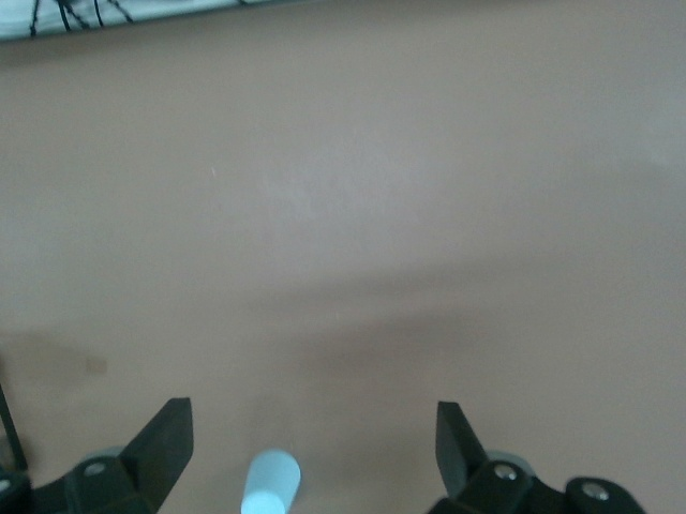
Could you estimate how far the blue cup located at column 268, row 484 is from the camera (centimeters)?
53.5 centimeters
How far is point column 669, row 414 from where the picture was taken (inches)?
23.1 inches
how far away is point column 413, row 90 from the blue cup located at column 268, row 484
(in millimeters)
556 millimeters
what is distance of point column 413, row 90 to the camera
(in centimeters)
55.8 centimeters
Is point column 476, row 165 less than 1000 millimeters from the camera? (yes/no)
yes
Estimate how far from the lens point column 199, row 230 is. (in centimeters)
57.4 centimeters
